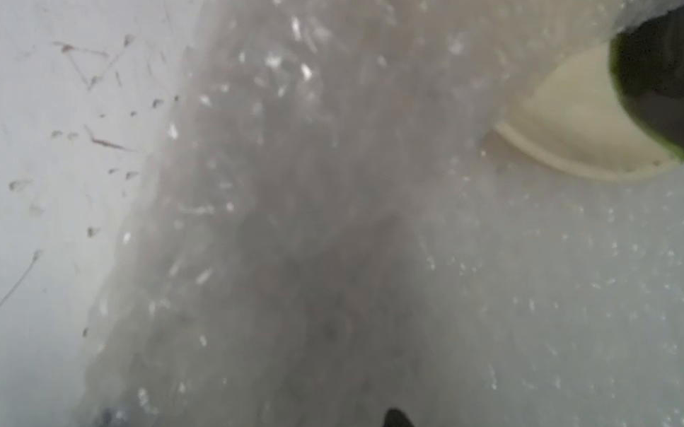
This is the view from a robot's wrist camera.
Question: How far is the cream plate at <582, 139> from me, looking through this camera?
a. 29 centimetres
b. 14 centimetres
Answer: b

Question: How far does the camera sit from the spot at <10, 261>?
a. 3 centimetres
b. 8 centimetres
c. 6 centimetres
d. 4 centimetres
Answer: b

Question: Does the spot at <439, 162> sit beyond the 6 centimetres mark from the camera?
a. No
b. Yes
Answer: b

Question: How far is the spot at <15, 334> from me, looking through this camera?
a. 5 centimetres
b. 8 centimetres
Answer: b

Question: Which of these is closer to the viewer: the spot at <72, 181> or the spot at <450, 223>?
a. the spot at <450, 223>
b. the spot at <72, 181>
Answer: b

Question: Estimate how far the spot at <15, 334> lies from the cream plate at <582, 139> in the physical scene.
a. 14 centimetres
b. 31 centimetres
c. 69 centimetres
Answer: a

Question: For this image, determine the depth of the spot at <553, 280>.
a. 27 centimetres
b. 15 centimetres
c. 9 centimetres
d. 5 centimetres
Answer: b

